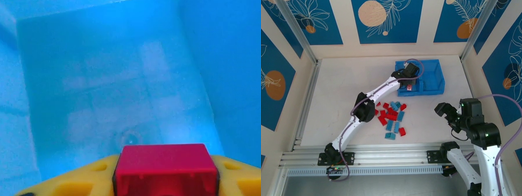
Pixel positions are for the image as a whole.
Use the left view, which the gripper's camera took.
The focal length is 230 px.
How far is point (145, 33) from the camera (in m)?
0.182
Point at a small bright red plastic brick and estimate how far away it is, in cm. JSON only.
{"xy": [165, 178], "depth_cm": 7.1}
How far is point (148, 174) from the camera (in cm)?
7.0
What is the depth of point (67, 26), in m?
0.176
